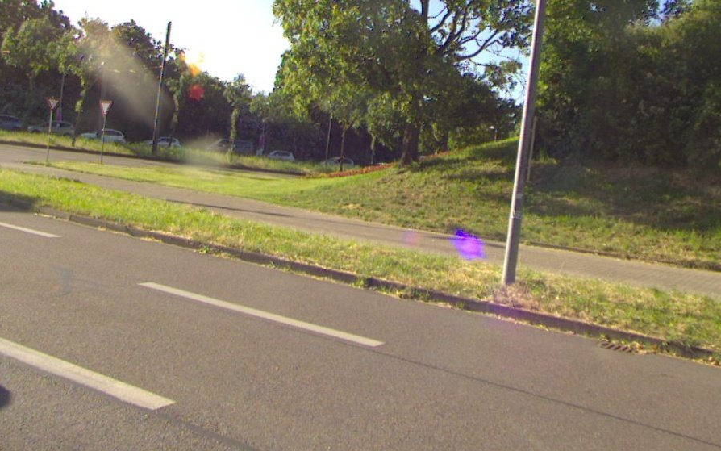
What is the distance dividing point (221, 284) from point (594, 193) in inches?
513

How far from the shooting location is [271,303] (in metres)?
8.76

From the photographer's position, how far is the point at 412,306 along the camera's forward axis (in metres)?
10.0

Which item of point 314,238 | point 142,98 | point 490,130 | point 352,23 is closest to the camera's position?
point 314,238

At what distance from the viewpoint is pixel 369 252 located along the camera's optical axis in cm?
1279

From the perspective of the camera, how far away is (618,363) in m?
8.24

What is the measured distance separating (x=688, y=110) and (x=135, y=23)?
214 ft

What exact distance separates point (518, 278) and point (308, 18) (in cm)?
1258

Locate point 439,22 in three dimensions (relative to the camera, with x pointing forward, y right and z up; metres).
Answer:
(27.02, 2.66, 6.65)

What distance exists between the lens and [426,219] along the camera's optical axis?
65.3 feet

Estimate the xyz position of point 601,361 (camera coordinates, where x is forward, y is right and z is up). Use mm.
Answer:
(8204, 2364, -1288)

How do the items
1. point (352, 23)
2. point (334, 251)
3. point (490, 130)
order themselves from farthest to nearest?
point (490, 130), point (352, 23), point (334, 251)

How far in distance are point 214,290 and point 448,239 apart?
8.85m

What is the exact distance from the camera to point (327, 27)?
832 inches

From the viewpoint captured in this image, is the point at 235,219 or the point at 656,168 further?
the point at 656,168

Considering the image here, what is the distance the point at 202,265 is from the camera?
11014mm

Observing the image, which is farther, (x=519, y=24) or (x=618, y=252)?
(x=519, y=24)

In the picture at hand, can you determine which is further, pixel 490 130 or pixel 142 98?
pixel 142 98

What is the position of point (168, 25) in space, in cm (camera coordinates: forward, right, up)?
(4942, -1225, 1227)

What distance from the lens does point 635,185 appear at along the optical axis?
66.6 feet

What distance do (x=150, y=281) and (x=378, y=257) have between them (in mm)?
4428

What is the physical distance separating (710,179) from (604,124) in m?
3.00

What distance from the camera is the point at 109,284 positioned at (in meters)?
8.53
